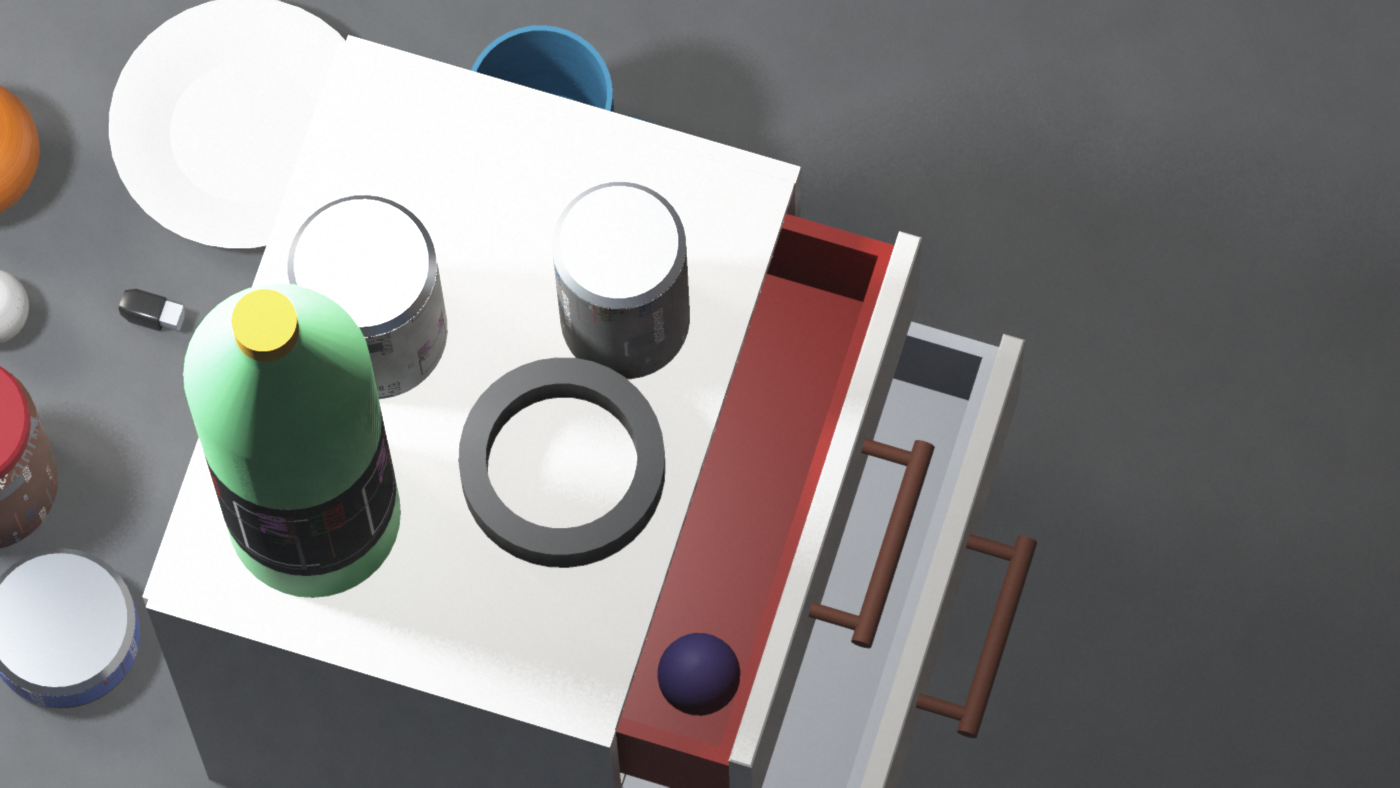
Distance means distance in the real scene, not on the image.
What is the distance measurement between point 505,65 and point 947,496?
16.08 inches

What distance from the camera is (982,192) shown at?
3581 mm

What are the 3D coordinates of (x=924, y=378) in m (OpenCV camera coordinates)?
(0.122, -0.008, 3.397)

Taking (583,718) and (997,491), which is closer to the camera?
(583,718)

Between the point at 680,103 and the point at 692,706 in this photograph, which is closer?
the point at 692,706

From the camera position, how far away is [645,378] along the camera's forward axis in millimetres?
3178

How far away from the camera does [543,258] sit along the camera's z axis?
319.8 centimetres

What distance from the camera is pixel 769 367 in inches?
129.78

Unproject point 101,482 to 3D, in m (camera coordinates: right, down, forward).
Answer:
(-0.338, 0.050, 3.536)

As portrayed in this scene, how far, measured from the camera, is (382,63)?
323.2 centimetres

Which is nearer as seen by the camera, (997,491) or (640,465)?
(640,465)

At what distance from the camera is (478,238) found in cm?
320.2

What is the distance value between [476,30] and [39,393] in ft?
1.08

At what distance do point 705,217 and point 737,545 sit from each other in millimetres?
181

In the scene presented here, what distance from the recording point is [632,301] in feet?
10.05

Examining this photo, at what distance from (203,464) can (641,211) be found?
271mm

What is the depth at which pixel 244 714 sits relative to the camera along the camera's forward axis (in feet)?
10.84
